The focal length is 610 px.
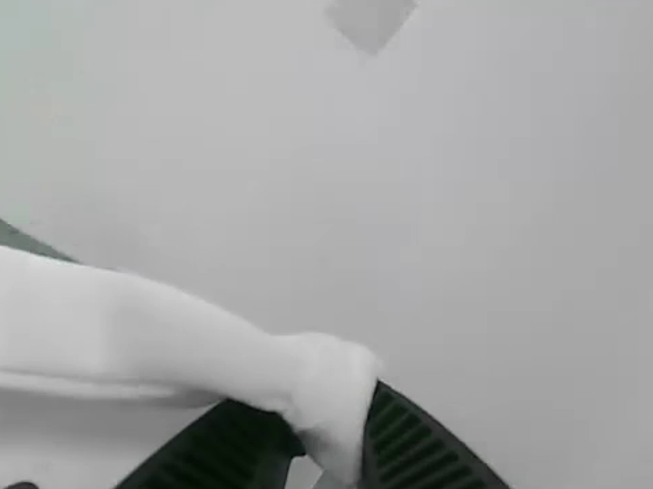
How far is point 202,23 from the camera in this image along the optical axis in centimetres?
52.8

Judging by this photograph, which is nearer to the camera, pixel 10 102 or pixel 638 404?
pixel 10 102

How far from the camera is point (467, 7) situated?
50.2 centimetres

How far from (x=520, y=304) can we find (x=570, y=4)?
0.279 metres

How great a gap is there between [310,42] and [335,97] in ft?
0.158

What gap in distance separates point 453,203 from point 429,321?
13.1cm

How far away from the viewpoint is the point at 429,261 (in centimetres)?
59.3

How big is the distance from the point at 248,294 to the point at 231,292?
0.053ft

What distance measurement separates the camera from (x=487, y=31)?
508mm

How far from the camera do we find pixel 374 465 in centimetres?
10.0

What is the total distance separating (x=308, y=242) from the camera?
1.946 feet

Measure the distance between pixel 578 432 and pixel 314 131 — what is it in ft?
1.472

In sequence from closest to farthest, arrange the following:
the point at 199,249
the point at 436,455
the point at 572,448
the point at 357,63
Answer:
the point at 436,455
the point at 357,63
the point at 199,249
the point at 572,448

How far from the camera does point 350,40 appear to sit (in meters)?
0.521

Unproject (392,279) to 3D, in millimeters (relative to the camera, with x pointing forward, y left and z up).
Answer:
(604, -65, -34)

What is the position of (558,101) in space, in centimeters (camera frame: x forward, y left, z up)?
(52.5, -20.1, 12.4)

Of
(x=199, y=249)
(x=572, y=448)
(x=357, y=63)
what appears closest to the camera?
(x=357, y=63)

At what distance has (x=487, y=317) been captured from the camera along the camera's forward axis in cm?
61.5

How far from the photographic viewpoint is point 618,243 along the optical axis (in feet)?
1.881

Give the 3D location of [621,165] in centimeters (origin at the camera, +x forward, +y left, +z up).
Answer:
(54.3, -26.6, 7.2)

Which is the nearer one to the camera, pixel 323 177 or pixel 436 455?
pixel 436 455

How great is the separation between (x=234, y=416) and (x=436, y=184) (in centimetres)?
47.5

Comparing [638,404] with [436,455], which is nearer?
[436,455]
